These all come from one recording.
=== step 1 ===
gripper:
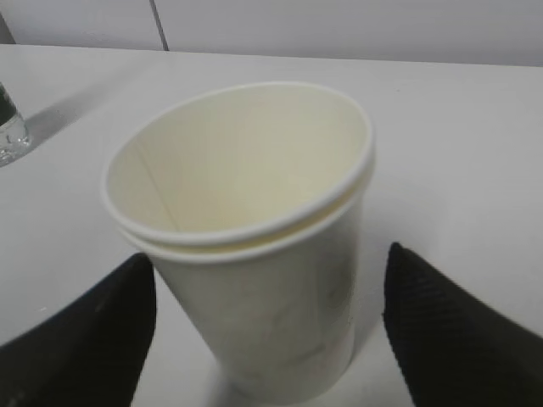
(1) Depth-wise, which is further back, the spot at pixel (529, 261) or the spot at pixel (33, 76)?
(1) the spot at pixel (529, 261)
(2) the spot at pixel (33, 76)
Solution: (2)
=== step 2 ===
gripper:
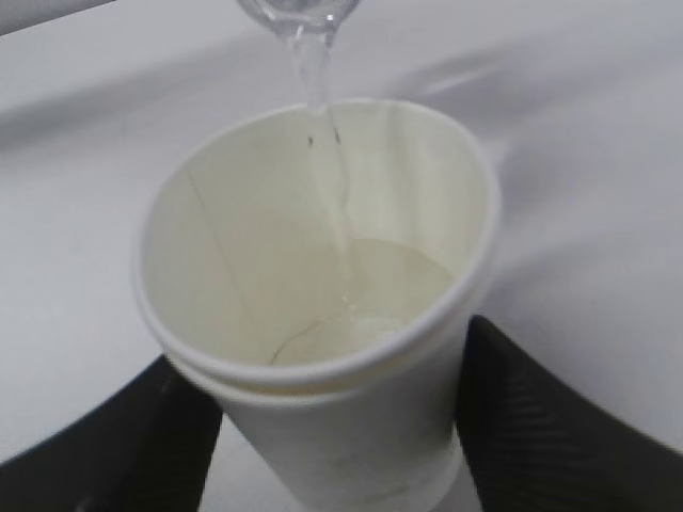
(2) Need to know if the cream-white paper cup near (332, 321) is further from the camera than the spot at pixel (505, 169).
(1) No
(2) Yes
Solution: (1)
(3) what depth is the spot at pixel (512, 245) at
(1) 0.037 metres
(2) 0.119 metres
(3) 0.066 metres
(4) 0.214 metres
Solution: (4)
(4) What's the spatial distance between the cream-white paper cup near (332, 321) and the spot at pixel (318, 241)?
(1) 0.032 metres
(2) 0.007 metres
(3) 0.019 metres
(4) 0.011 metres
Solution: (1)
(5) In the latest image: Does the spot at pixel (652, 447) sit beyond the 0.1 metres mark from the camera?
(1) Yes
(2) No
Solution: (2)
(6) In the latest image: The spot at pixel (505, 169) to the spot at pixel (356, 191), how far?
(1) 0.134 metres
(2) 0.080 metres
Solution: (1)
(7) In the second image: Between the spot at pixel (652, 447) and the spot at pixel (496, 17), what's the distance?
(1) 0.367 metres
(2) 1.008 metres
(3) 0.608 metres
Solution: (1)
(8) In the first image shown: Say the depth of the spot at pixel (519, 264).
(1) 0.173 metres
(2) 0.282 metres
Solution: (1)
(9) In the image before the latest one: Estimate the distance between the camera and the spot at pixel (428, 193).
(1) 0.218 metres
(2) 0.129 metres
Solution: (1)
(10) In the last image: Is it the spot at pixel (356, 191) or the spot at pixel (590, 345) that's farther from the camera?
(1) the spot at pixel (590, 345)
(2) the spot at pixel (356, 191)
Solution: (1)
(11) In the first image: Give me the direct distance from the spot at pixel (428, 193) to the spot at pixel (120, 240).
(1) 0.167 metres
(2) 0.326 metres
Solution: (1)
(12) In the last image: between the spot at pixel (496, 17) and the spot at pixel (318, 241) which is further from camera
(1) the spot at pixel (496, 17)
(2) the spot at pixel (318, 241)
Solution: (1)
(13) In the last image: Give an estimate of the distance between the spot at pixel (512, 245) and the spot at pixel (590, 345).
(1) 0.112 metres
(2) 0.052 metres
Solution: (2)
